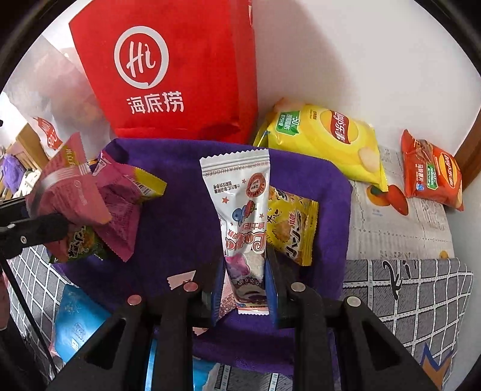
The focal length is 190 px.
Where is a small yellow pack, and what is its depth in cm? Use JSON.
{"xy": [292, 229], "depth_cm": 14.7}
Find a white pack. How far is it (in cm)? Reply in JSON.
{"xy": [240, 204], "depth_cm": 10.0}
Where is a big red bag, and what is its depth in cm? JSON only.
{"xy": [180, 75], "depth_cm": 14.7}
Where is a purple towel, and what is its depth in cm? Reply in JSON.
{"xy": [180, 210], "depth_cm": 19.8}
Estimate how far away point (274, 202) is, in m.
0.140
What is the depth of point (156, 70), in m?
0.143
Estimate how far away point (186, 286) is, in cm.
7.7
